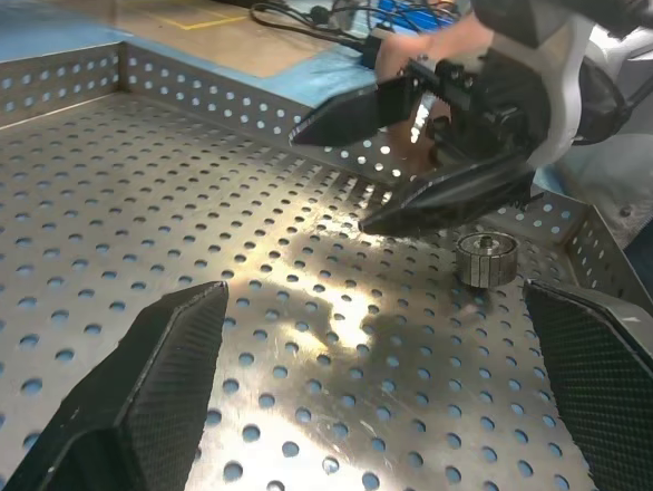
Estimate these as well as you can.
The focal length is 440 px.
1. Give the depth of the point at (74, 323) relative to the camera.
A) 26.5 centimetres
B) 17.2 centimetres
B
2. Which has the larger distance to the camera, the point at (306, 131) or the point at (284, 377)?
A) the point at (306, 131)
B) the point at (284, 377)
A
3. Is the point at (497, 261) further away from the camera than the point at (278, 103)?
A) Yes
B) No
B
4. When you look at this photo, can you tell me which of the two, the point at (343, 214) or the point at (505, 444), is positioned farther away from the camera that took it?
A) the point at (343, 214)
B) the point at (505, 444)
A
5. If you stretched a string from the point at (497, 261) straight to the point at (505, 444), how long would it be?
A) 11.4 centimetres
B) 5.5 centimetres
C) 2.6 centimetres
A
